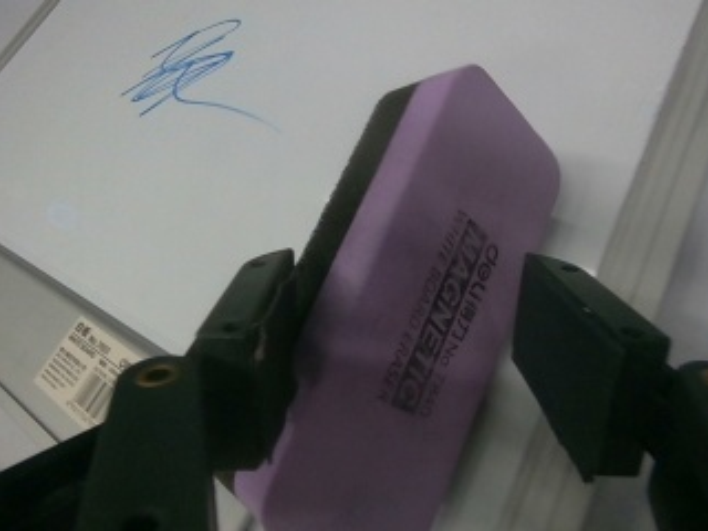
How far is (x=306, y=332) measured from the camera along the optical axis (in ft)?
0.290

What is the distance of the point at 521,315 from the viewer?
0.320 ft

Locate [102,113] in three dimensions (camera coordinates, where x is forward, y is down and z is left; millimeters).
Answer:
(276, -87, 144)

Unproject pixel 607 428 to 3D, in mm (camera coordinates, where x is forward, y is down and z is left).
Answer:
(71, 24, -38)

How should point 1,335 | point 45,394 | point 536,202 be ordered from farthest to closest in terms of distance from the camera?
point 1,335 > point 45,394 > point 536,202

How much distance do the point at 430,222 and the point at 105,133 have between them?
23.8 cm

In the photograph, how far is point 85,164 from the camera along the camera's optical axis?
0.855ft

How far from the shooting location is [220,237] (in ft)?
0.653

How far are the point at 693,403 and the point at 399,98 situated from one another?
0.256 feet

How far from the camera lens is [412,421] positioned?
3.75 inches

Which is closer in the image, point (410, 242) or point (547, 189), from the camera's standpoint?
point (410, 242)

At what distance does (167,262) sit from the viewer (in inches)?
8.07

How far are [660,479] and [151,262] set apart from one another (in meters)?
0.195

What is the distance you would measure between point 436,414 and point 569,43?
0.148m

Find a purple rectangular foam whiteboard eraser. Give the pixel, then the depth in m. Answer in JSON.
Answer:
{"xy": [423, 299], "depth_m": 0.095}

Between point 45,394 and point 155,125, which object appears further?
point 155,125

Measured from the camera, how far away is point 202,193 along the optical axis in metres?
0.214

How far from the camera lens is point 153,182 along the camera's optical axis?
23.1 centimetres
